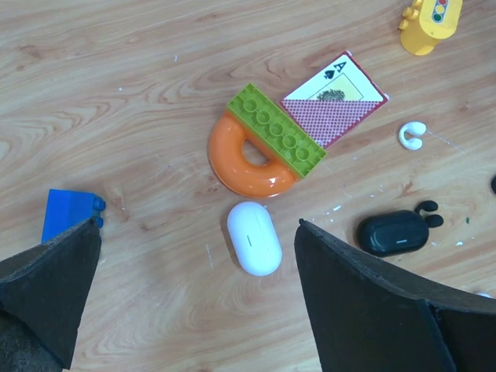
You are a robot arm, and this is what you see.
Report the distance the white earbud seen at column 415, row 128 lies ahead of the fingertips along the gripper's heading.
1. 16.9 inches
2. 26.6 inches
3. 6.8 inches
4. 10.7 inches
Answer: 3.
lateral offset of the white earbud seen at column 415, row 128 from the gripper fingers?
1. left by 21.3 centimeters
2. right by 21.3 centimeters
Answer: 2.
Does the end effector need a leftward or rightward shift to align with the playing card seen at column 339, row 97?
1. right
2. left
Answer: 1.
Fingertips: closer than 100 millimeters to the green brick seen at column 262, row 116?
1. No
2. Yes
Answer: 1.
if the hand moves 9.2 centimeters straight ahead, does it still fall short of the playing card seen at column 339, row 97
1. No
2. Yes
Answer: 2.
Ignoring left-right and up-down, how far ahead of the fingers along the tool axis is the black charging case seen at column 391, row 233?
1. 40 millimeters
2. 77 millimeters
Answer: 2.
